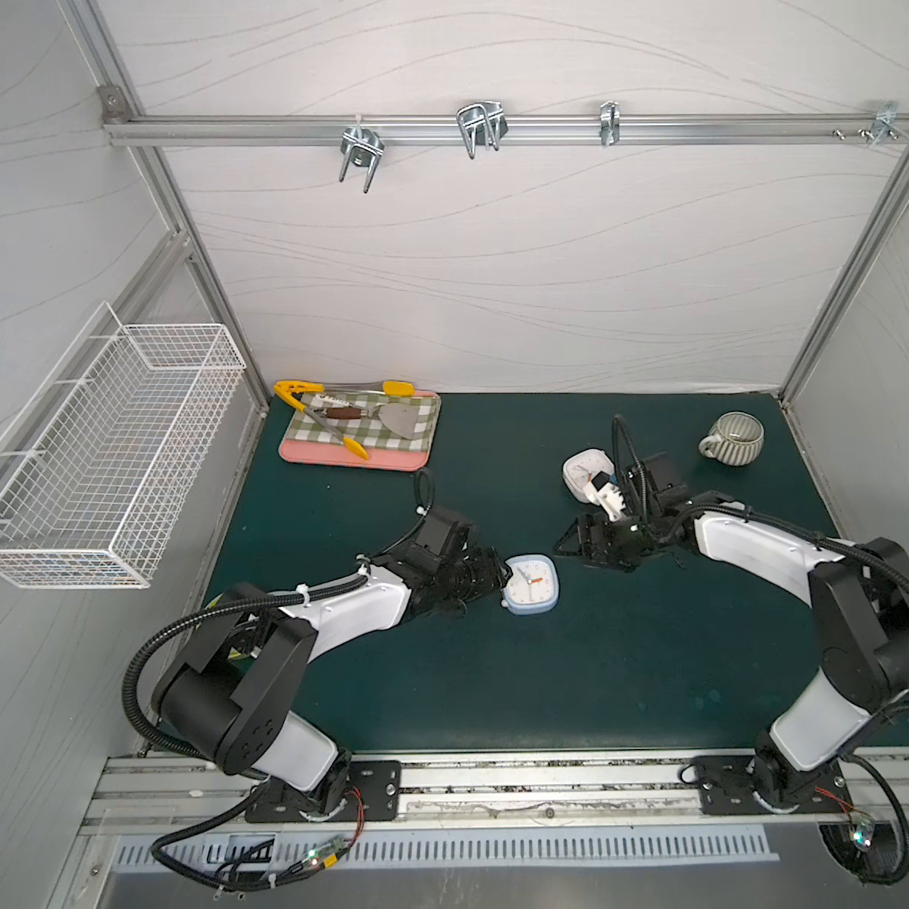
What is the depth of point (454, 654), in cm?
87.3
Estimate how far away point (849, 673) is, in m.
0.491
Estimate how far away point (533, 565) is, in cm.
93.9
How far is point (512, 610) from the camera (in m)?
0.904
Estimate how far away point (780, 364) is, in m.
1.220
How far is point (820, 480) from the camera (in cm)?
115.9
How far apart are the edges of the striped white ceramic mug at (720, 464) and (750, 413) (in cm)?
13.0
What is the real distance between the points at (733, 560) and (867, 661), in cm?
18.3
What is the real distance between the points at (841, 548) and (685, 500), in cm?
21.8
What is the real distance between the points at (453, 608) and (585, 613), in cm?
23.1
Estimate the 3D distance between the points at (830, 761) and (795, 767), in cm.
4.7
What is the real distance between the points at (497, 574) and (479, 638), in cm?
13.2
